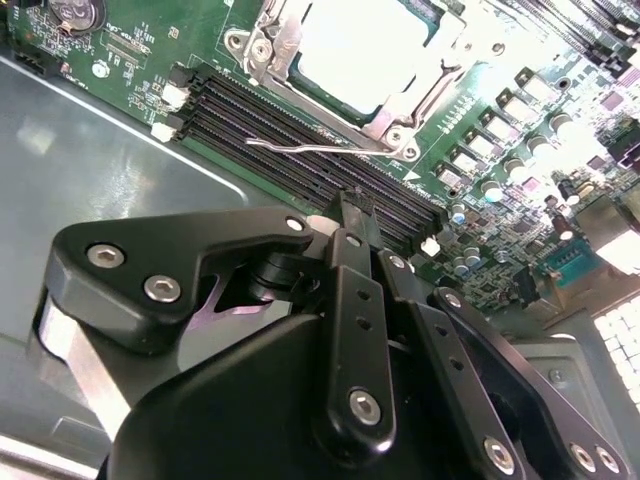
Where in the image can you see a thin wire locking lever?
(310, 148)

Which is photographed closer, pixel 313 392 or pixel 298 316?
pixel 313 392

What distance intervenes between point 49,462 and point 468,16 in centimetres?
19.4

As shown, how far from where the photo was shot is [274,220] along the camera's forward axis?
0.11 metres

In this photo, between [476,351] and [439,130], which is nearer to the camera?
[476,351]

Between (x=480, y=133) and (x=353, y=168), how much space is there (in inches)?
2.38

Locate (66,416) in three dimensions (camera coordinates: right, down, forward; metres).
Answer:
(-0.067, 0.047, 0.103)

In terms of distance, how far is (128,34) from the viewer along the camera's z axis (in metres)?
0.18

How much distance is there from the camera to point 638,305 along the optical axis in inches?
7.03

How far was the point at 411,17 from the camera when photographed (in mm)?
149

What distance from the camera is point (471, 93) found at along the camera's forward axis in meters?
0.17

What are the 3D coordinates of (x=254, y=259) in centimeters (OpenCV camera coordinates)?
(-1.8, 0.6, 10.8)

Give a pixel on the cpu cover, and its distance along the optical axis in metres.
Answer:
(275,44), 0.163 metres

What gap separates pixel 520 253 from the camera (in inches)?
8.68

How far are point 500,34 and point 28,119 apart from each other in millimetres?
201

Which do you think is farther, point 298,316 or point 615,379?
point 615,379

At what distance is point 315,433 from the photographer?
63mm

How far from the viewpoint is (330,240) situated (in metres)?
0.12

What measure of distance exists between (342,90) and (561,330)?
0.17 meters
